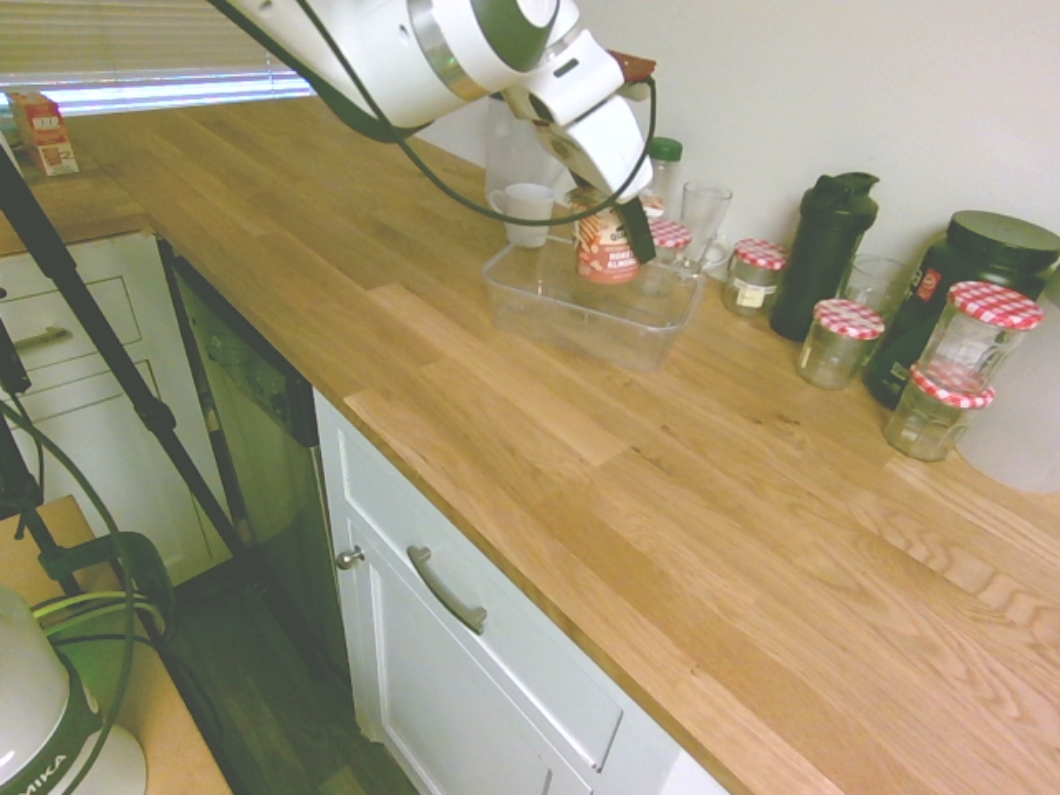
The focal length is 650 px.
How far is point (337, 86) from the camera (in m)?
0.47
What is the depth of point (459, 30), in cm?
42.7
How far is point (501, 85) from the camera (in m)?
0.47
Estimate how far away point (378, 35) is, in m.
0.45
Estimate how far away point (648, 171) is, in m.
0.54
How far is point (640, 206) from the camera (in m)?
0.61
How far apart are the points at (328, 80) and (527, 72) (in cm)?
14.1
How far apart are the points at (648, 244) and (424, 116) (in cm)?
25.7
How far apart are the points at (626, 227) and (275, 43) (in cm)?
33.6
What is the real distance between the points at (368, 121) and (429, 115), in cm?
4.7
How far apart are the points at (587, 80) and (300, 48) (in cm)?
21.0
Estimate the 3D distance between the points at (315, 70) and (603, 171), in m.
0.23
